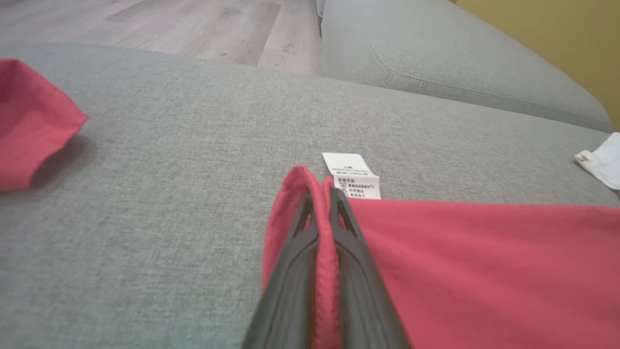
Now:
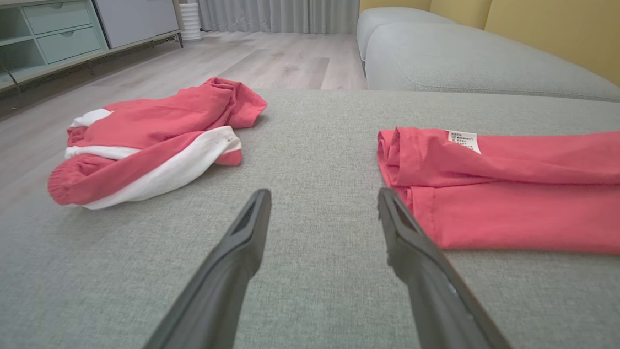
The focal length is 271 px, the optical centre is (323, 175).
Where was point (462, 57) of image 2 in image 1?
[444, 39]
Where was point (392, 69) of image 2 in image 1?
[356, 38]
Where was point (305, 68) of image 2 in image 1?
[249, 12]
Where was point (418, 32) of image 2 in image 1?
out of view
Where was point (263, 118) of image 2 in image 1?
[83, 150]
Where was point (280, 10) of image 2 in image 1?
out of view
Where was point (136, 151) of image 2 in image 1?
out of view
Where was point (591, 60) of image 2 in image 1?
[571, 65]
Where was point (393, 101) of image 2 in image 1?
[371, 122]
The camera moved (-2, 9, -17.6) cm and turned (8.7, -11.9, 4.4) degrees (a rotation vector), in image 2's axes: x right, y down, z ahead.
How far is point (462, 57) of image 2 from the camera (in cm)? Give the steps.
In image 1: (444, 39)
Lens distortion: small
Corrected for the turn = (444, 39) rotated by (-8.7, 11.9, -4.4) degrees = (497, 64)
Parallax in x = 497 - 462 = 35 px
Pixels from centre = 497 - 323 = 174 px
Depth = (focal length × move right - pixels from centre × move ahead) / parallax = (271 × (-2) - 174 × (-17.6)) / 35 = (-542 - (-3062.4)) / 35 = 2520.4 / 35 = 72.0 cm
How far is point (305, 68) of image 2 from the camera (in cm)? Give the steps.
In image 1: (249, 12)
Lens distortion: small
Corrected for the turn = (249, 12) rotated by (-8.7, 11.9, -4.4) degrees = (301, 72)
Parallax in x = 301 - 305 = -4 px, too small to triangulate
Depth by eye ≈ 199.3 cm
